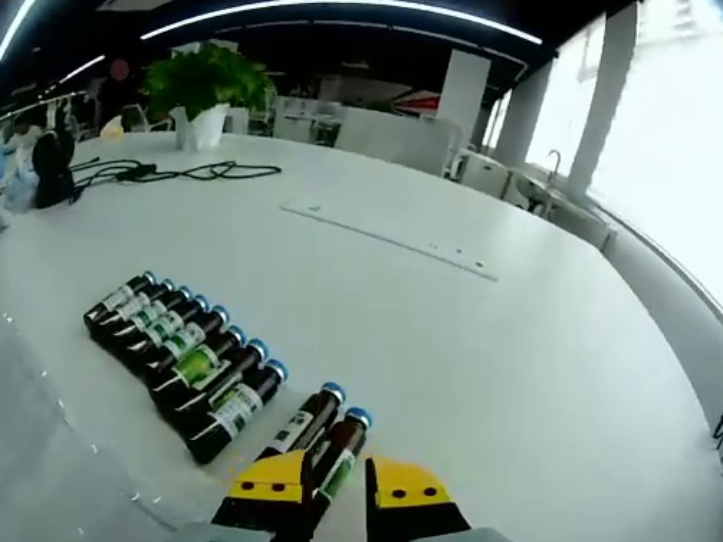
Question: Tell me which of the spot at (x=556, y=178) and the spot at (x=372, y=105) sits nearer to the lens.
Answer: the spot at (x=556, y=178)

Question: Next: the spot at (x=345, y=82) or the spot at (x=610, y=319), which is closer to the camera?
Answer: the spot at (x=610, y=319)

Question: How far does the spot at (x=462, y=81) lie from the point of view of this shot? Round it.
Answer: about 447 centimeters

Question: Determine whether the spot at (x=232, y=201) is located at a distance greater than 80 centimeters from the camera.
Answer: no

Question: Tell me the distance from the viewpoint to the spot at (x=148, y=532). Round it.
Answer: about 7 centimeters

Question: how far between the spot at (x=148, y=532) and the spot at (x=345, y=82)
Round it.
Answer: about 636 centimeters

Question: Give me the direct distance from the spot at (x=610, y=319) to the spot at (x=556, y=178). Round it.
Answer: about 258 centimeters

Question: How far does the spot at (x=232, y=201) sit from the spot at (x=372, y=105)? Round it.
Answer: about 578 centimeters

